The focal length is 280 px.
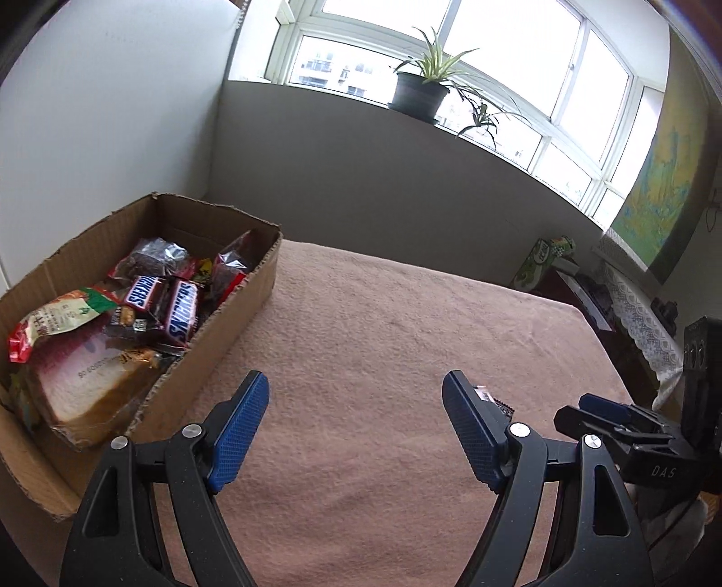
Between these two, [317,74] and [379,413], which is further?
[317,74]

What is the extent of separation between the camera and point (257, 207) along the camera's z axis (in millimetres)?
702

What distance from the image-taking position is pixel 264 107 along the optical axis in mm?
529

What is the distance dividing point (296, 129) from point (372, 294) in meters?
0.527

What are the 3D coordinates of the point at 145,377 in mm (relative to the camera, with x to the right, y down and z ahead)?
(-121, 45, 122)

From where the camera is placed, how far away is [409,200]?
0.738 meters

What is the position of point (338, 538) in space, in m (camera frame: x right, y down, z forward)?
(-0.010, 0.135, 0.115)

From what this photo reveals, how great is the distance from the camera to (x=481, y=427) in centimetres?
7.4

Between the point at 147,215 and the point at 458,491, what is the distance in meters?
0.368

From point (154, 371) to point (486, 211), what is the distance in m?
0.899

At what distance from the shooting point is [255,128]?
561 millimetres

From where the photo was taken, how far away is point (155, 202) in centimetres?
22.0

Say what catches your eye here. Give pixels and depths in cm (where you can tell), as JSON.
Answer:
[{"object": "clear bag", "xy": [86, 388]}, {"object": "potted plant", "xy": [422, 90], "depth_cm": 53.9}, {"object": "cardboard box", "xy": [217, 334], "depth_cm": 14.9}]

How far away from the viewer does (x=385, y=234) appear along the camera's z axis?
2.625ft

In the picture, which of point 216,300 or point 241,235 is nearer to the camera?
point 216,300

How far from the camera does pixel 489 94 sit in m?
1.088

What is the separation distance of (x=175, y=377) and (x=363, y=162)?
0.682 metres

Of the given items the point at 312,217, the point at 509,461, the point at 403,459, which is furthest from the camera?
the point at 312,217
